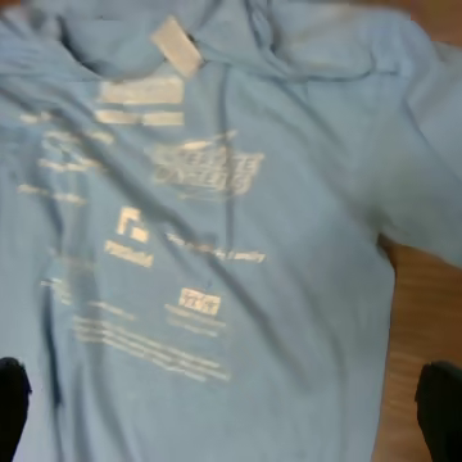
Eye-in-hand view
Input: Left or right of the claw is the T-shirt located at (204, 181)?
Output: Left, that's it.
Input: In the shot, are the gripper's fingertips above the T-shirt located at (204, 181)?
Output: No.
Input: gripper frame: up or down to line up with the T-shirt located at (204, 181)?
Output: Shift down.
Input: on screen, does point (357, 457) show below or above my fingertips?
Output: Point (357, 457) appears below the fingertips in the camera image.
